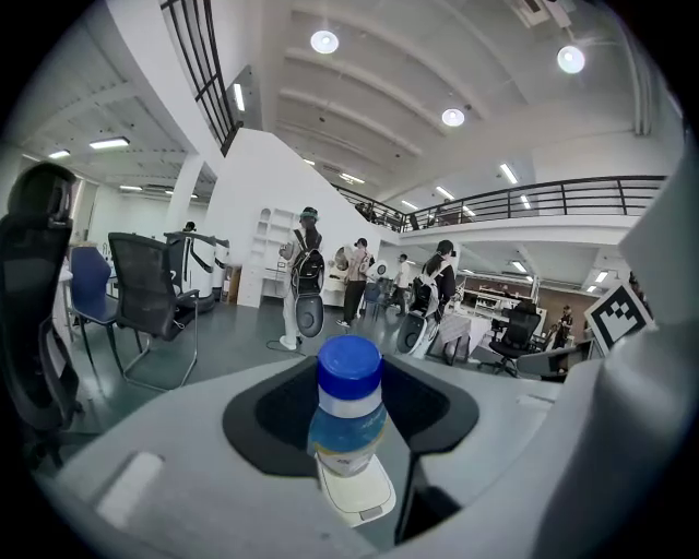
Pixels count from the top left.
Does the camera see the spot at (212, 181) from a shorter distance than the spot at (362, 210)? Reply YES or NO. YES
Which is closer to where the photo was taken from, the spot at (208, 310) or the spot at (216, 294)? Looks like the spot at (208, 310).
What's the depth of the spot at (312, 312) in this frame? About 1.69 metres from the camera.
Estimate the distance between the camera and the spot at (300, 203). It's roughly 3.29 metres from the lens.
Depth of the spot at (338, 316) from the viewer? I'd estimate 3.49 metres.
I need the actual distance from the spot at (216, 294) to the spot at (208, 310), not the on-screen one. That's roughly 0.52 metres.
